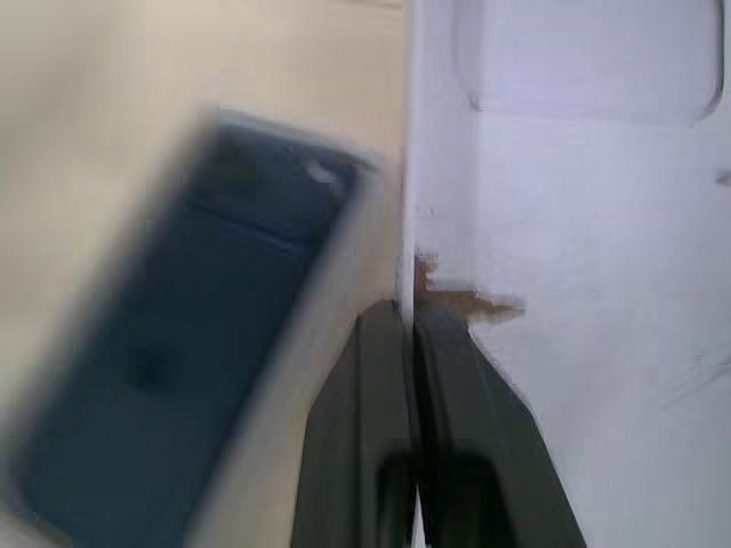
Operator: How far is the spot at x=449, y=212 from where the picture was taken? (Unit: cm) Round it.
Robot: 12 centimeters
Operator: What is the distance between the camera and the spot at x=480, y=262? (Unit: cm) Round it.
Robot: 12 centimeters
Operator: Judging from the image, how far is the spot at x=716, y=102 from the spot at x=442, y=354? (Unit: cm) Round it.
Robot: 14 centimeters
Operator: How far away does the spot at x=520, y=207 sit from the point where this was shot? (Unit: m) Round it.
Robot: 0.13 meters
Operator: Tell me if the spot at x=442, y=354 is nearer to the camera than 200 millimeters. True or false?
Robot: True
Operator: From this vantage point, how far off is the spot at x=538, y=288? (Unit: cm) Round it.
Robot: 12 centimeters
